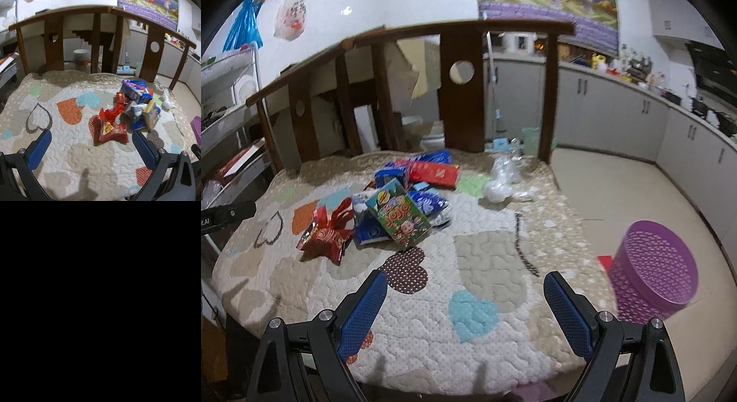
(1) Checking: how far is the red crinkled snack bag @ x=109, y=129 from my camera right now, in centimeters? Number only.
Solution: 22.5
(2) Okay, the small red packet @ x=120, y=97 versus the quilted heart-pattern cover @ x=65, y=148: which one's closer to the camera?
Solution: quilted heart-pattern cover
(3) Which is closest to the camera between the spot at pixel x=147, y=131 and the spot at pixel x=120, y=87?
Solution: spot at pixel x=147, y=131
(4) What's the camera depth reading for the spot at pixel x=57, y=53, in centimeters? Number only.
Solution: 35.4
(5) Estimate depth: the spot at pixel x=82, y=77. Report lengths in centimeters. Number only.
Solution: 42.1
(6) The spot at pixel x=137, y=36 or the spot at pixel x=68, y=60, farther from camera?
Solution: spot at pixel x=68, y=60
